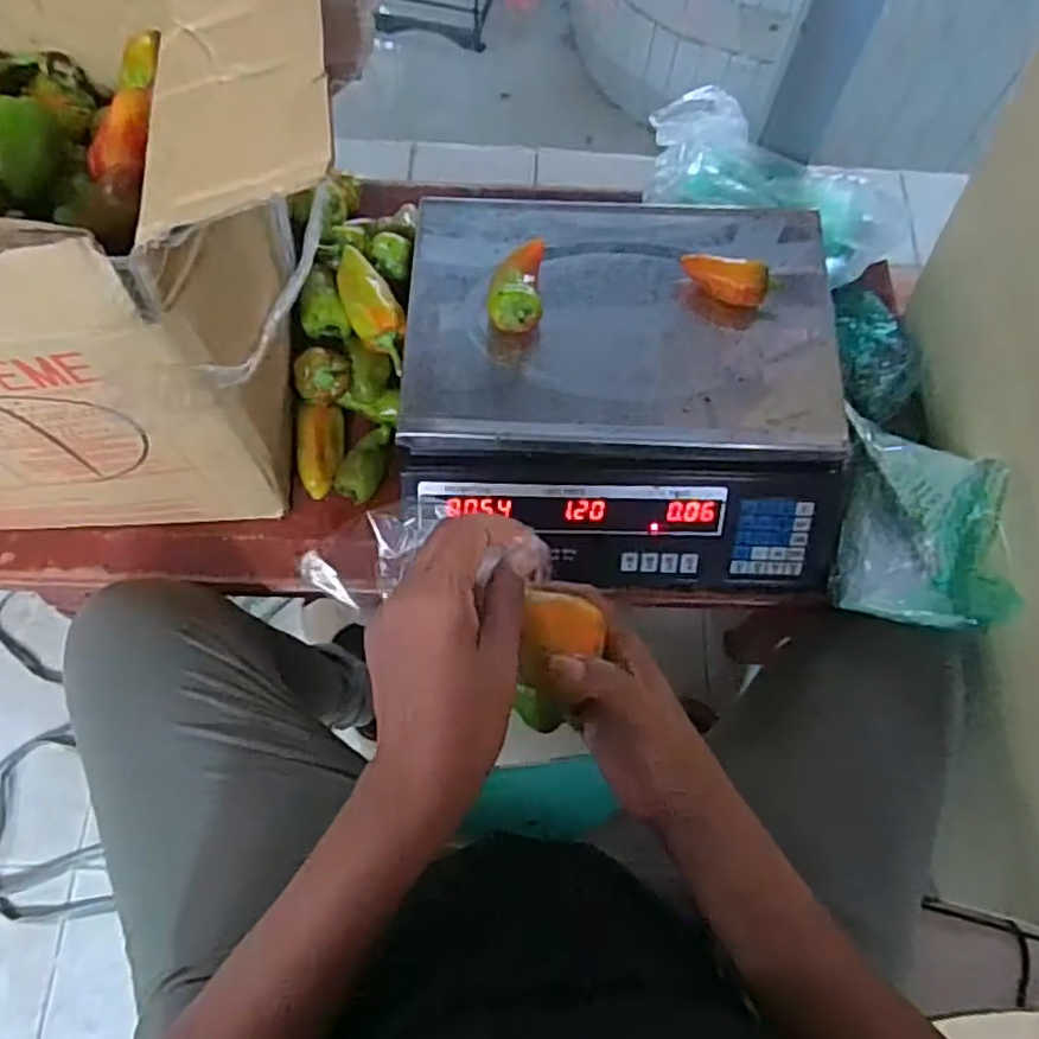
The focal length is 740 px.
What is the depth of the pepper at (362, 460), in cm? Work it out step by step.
Opposite edges: (387, 427), (348, 499)
Physical size: about 7.1 cm
Size in the image = sqrt((387 - 348)^2 + (499 - 427)^2) = 82 px
Distance = focal length * physical size / size in the image = 740 * 7.1 / 82 = 64.1 cm
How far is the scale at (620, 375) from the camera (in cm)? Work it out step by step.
Opposite edges: (396, 426), (848, 426)
Physical size: about 36.9 cm
Size in the image = 848 - 396 = 452 px
Distance = focal length * physical size / size in the image = 740 * 36.9 / 452 = 60.4 cm
